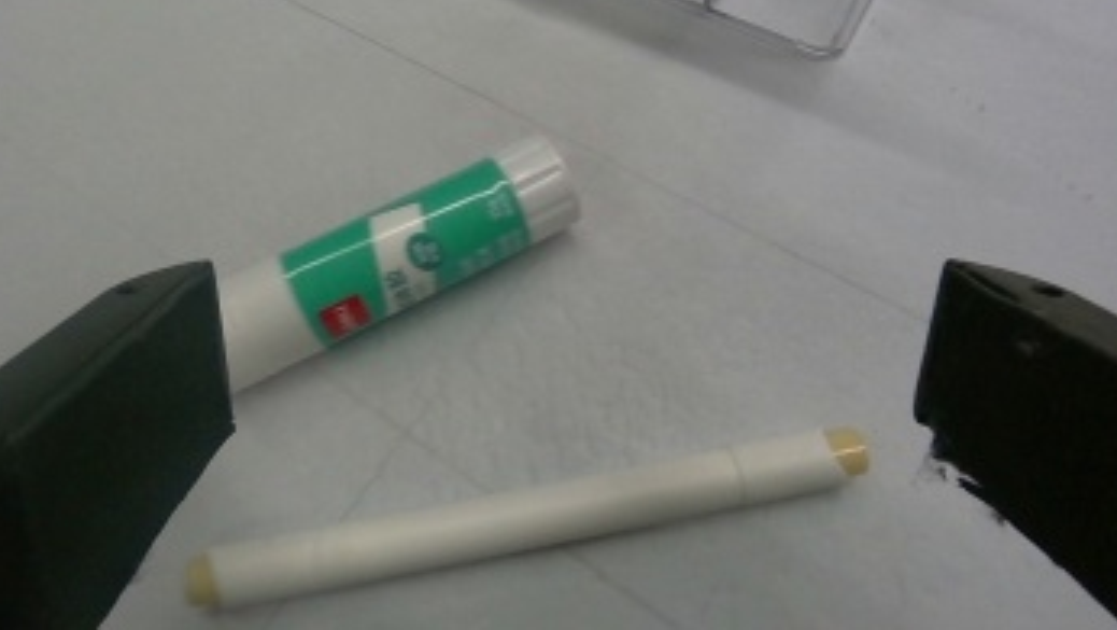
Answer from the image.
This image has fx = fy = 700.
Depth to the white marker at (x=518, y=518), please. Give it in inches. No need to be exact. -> approx. 6 in
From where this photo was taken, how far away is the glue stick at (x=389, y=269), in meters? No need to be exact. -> approx. 0.16 m
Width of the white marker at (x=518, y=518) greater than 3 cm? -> nope
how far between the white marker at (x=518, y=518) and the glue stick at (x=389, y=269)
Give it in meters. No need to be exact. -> approx. 0.06 m
